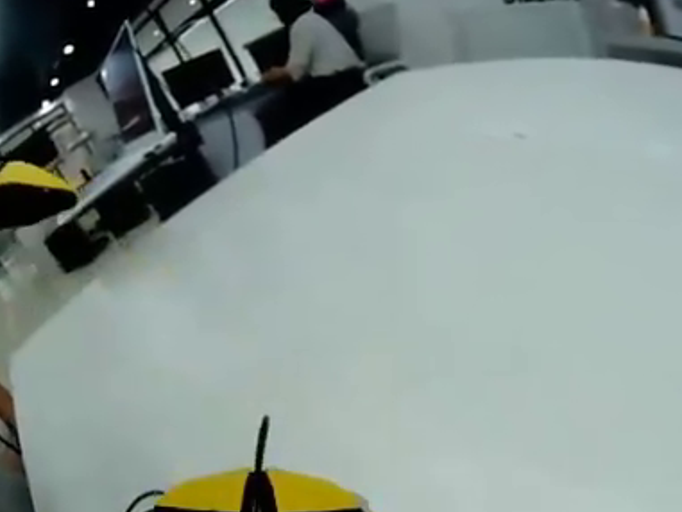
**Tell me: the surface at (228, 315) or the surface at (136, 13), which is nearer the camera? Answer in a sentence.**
Weighing the surface at (228, 315) against the surface at (136, 13) for camera distance, the nearer is the surface at (228, 315).

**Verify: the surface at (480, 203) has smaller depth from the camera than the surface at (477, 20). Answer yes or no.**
Yes

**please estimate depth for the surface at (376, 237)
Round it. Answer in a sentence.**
The distance between the lens and the surface at (376, 237) is 32 cm.

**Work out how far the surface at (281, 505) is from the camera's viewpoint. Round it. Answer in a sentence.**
The camera is separated from the surface at (281, 505) by 7 cm.

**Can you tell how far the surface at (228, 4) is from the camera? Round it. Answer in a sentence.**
The surface at (228, 4) lies at roughly 318 cm from the camera.

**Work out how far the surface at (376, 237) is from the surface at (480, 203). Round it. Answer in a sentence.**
From the surface at (376, 237) to the surface at (480, 203) it is 10 cm.

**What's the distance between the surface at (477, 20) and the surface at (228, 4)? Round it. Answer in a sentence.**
In the real scene, the surface at (477, 20) and the surface at (228, 4) are separated by 328 cm, point to point.

